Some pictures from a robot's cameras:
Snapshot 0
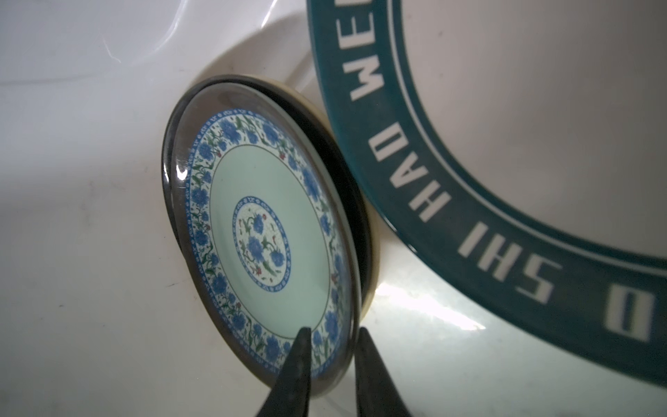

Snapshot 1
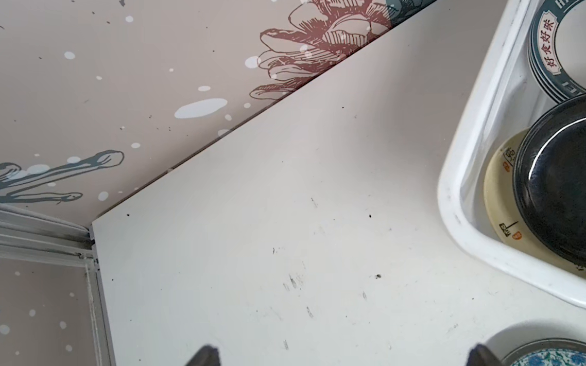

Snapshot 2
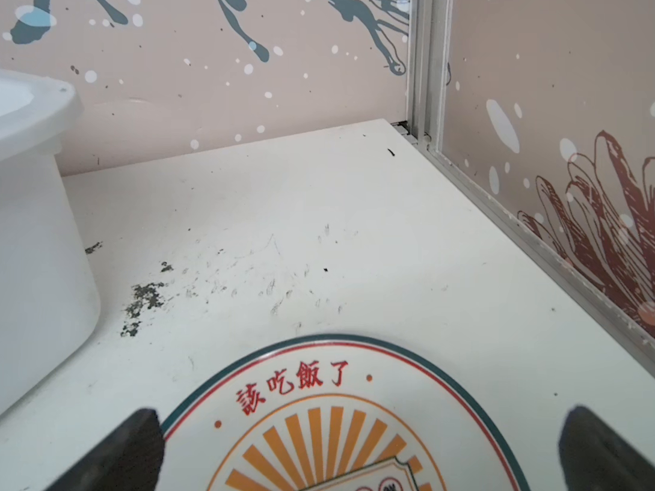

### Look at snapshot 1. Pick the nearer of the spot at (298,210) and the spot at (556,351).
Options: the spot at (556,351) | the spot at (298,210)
the spot at (556,351)

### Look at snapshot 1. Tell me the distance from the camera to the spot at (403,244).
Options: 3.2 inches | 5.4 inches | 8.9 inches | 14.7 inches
14.7 inches

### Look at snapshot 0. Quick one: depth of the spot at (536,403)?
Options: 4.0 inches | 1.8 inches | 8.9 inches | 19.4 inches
4.0 inches

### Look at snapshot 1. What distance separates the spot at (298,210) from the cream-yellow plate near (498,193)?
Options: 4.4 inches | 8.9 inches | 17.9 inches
8.9 inches

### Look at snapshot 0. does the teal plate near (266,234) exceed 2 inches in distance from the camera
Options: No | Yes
Yes

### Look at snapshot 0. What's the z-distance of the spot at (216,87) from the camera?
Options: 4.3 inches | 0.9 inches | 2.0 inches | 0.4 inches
4.3 inches

